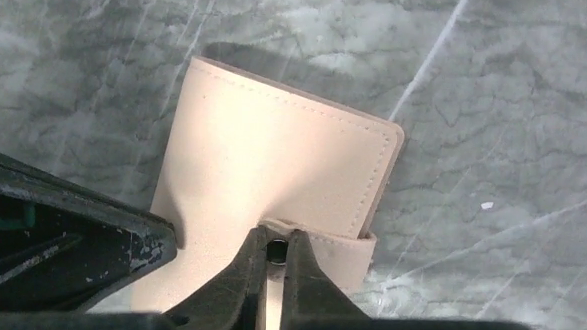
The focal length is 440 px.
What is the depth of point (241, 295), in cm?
8.8
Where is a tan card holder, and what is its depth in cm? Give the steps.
Pixel: (279, 159)
Opposite edges: (159, 181), (375, 240)
Size in pixels = √((375 − 159)² + (240 − 181)²) = 224 px
True size ≈ 8.2 cm
Distance from the camera = focal length × true size / size in pixels = 440 × 8.2 / 224 = 16.1 cm
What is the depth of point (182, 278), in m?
0.165
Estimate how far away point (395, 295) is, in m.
0.175
